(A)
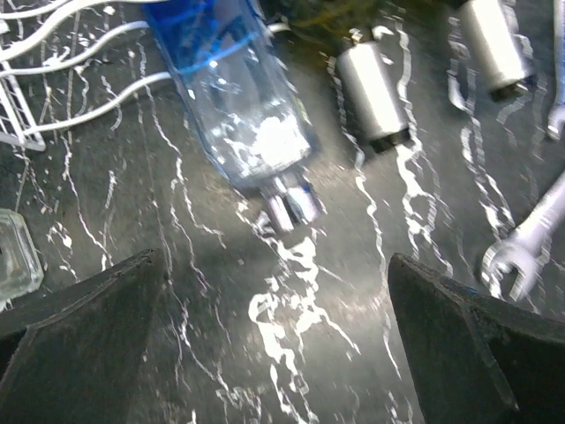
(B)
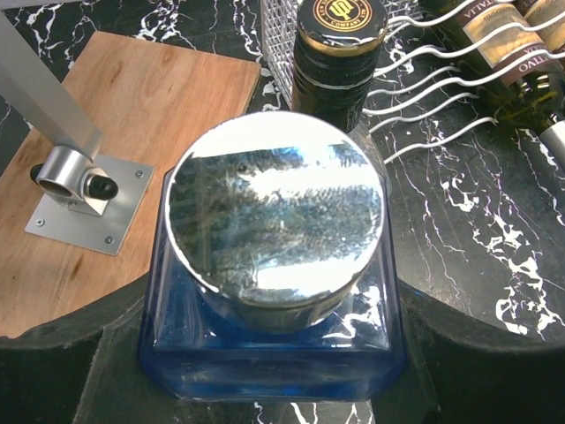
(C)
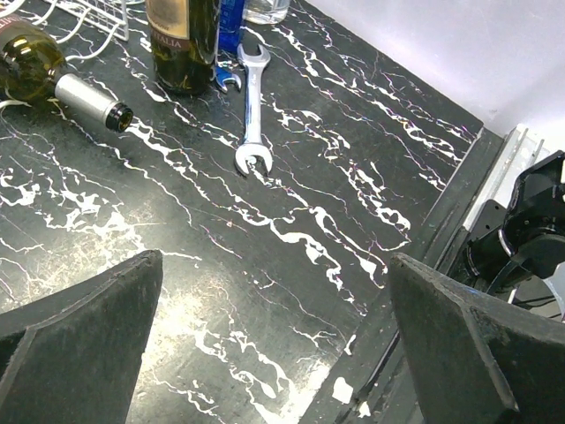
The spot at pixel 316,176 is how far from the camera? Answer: 451 mm
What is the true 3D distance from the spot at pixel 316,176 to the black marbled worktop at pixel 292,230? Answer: 81 mm
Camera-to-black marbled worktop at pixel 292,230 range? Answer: 406 mm
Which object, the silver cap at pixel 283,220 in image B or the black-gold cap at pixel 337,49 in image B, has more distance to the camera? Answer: the black-gold cap
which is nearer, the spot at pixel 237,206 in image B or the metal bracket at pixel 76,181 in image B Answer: the spot at pixel 237,206 in image B
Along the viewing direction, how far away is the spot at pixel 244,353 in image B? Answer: 78 mm
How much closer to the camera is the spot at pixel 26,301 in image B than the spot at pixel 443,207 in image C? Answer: 138 mm
